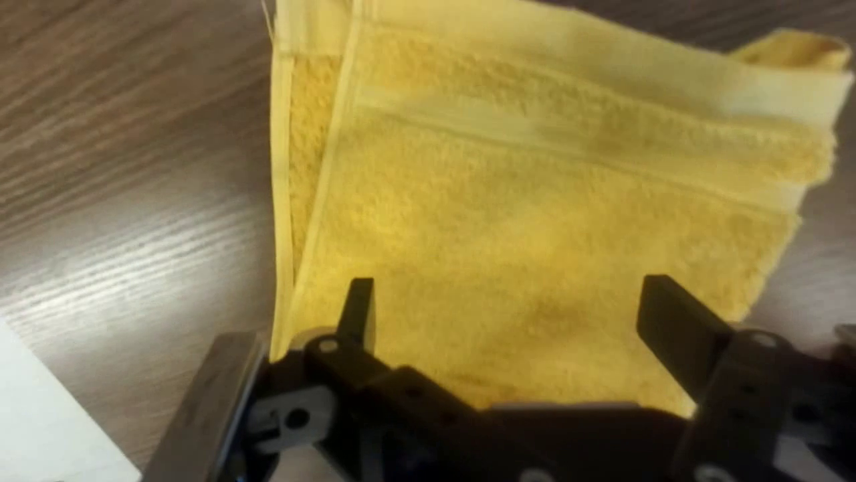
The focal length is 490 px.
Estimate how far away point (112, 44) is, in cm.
18.4
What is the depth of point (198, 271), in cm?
22.5
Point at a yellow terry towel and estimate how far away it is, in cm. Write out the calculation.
Location: (563, 154)
Endpoints: (274, 177), (791, 236)
Size in pixels = √((791 − 274)² + (236 − 177)²) = 520 px
True size ≈ 19.5 cm
Depth = focal length × true size / size in pixels = 490 × 19.5 / 520 = 18.4 cm
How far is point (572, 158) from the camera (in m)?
0.178
